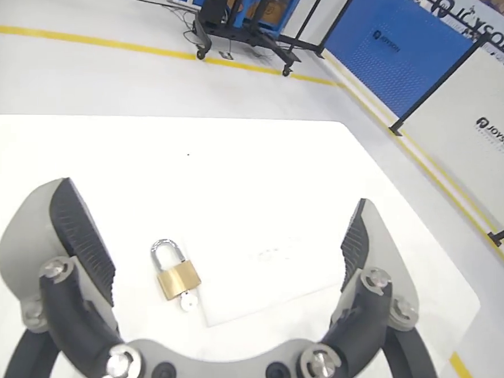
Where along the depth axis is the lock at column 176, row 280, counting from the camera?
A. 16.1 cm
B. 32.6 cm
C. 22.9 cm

B

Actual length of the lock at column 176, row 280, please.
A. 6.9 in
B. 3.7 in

B

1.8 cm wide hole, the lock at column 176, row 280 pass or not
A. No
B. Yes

A

